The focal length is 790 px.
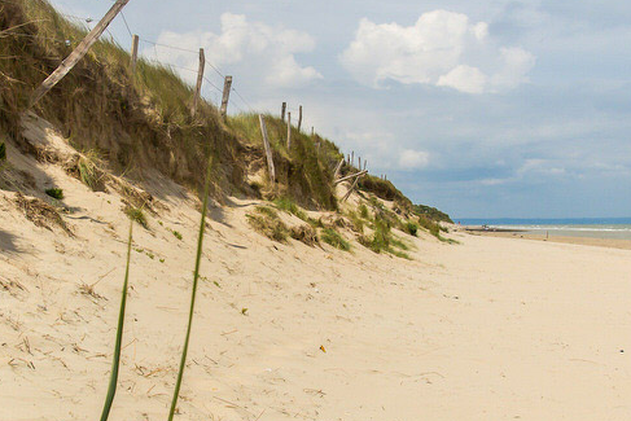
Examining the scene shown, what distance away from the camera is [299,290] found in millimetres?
8804

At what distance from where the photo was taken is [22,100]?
30.4 feet

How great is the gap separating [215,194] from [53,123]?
3.99m

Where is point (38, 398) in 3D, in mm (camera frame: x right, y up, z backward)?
(-1290, -873, -3512)

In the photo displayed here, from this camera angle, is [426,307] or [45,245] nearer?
[45,245]

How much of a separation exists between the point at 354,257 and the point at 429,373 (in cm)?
744

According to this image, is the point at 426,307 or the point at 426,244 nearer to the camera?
the point at 426,307

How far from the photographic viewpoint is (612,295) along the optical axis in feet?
36.3

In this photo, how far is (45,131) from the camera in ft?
30.6

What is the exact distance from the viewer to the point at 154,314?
5866 millimetres

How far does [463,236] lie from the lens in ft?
114

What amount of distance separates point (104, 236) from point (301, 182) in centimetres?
1160

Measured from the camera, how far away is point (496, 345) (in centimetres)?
686

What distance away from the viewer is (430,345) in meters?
6.68

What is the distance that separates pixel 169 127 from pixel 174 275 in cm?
575

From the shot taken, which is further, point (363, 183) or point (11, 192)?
point (363, 183)

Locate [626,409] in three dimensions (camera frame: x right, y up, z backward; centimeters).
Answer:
(190, -124, -506)

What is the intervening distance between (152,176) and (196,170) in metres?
1.10

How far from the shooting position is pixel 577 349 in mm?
6921

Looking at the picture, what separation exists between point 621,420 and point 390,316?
3.52 meters

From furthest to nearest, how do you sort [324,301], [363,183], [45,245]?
1. [363,183]
2. [324,301]
3. [45,245]

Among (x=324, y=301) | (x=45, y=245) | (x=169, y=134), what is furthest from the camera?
(x=169, y=134)

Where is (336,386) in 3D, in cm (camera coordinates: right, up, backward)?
(12, -112, -497)
